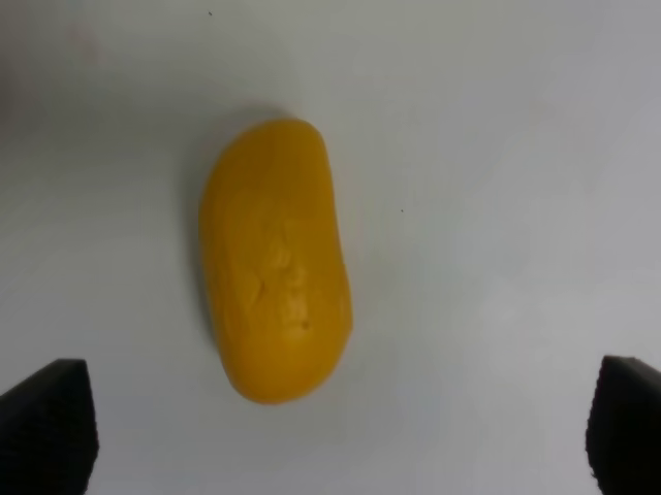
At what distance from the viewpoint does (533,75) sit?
27.6 centimetres

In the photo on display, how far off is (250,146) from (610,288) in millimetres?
177

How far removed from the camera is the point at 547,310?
0.290m

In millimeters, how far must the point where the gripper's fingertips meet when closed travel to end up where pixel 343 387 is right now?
175

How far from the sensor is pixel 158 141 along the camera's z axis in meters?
0.274

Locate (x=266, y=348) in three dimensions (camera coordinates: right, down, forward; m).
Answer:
(-0.023, 0.037, 0.236)

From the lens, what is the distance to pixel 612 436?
114 millimetres

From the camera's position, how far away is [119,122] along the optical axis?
0.273m

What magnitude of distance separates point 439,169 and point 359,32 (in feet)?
0.226

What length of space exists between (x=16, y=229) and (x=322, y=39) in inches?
6.24

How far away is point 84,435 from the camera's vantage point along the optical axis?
11.4 cm

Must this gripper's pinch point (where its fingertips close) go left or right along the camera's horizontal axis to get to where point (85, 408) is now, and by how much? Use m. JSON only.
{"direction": "left", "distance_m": 0.049}

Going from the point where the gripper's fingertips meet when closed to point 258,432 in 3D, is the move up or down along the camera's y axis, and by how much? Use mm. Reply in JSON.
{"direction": "down", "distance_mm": 54}

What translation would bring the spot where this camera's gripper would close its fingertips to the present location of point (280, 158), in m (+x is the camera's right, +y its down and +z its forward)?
(-0.023, -0.066, 0.116)

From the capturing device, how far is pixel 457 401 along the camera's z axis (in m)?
0.294

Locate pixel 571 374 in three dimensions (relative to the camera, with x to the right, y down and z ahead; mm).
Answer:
(114, 58, 294)

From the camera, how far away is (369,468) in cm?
29.8

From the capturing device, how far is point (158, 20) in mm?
268

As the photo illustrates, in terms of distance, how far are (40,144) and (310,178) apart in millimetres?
124

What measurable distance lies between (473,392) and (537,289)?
57 mm

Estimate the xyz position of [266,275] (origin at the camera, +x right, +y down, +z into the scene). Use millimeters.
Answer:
(-23, 9, 233)

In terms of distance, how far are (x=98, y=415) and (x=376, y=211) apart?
0.521ft
